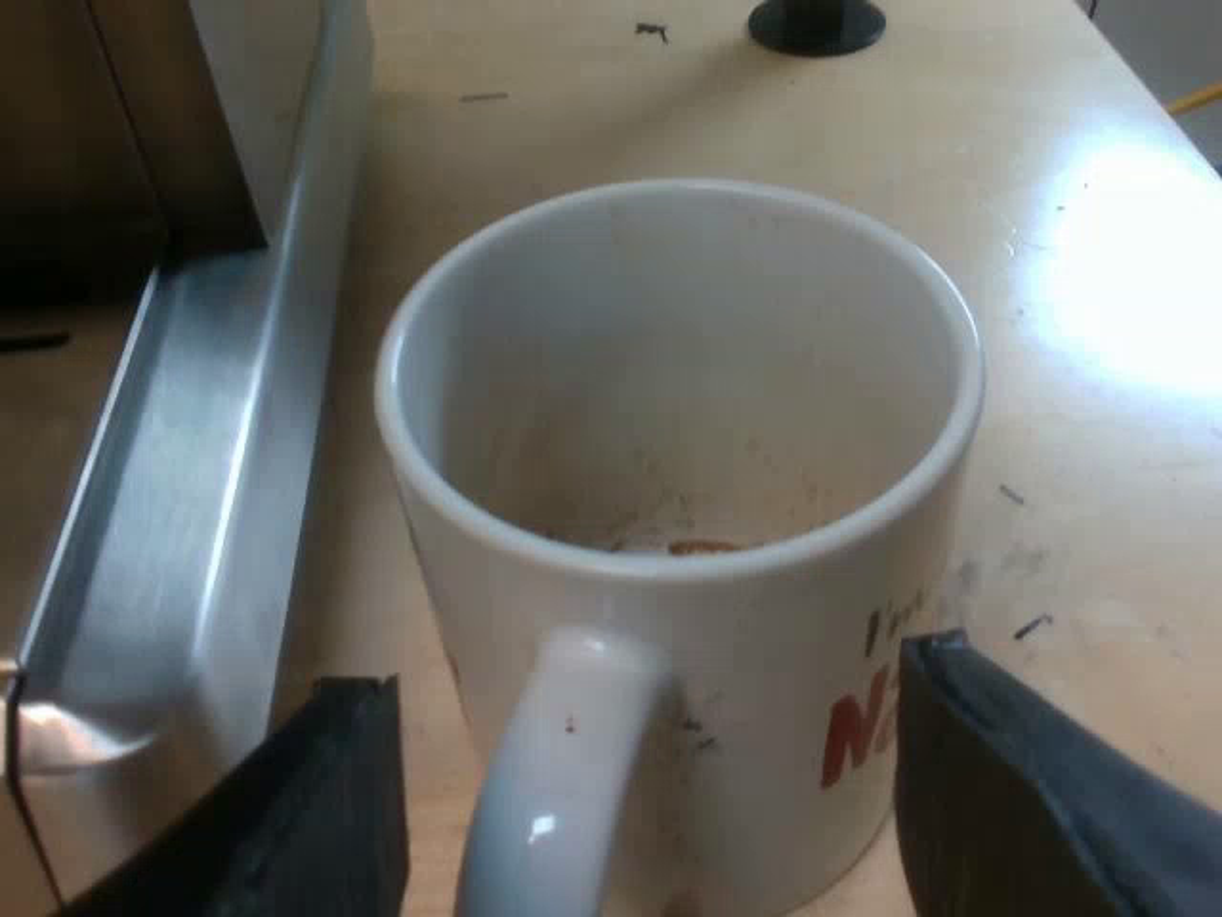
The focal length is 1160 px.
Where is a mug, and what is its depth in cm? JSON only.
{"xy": [688, 480], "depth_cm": 23.1}
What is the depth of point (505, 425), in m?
0.198
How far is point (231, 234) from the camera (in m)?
0.252
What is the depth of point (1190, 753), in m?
0.224
